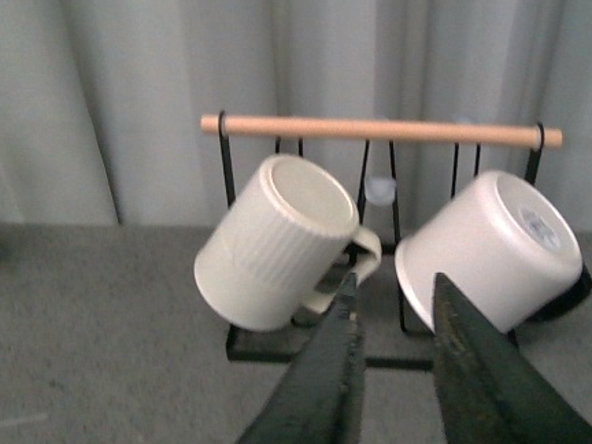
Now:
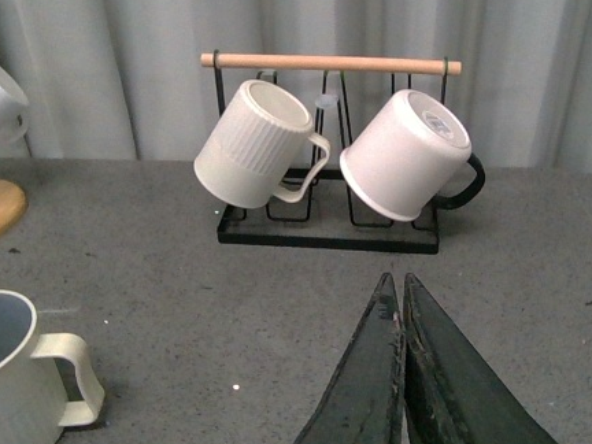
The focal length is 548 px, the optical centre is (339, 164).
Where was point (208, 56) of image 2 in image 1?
[212, 121]
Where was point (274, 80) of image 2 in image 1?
[299, 148]
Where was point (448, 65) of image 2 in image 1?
[545, 135]
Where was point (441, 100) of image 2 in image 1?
[527, 176]
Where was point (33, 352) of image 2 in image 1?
out of view
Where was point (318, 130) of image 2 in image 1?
[362, 220]
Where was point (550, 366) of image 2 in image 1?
out of view
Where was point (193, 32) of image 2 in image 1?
[188, 73]
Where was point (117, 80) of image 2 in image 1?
[89, 130]
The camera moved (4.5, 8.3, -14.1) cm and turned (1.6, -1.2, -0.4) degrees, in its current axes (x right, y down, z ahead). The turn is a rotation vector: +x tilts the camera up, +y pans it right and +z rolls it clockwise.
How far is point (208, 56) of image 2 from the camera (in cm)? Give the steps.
Match in image 1: (212, 121)
Lens distortion: small
With the camera's turn undone = (212, 121) rotated by (-1.6, 1.2, 0.4) degrees = (225, 136)
Disparity in y = 136 - 56 = 80 px
Pixels from centre = 136 - 164 = -28 px
Depth = (focal length × move down - pixels from centre × move ahead) / disparity = (548 × 8.3 - (-28) × (-14.1)) / 80 = (4548.4 - 394.8) / 80 = 4153.6 / 80 = 51.9 cm
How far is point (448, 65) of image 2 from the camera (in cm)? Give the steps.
Match in image 1: (545, 135)
Lens distortion: small
With the camera's turn undone = (545, 135) rotated by (-1.6, 1.2, 0.4) degrees = (558, 152)
Disparity in x = 558 - 448 = 110 px
Pixels from centre = 558 - 339 = 219 px
Depth = (focal length × move right - pixels from centre × move ahead) / disparity = (548 × 4.5 - 219 × (-14.1)) / 110 = (2466 - (-3087.9)) / 110 = 5553.9 / 110 = 50.5 cm
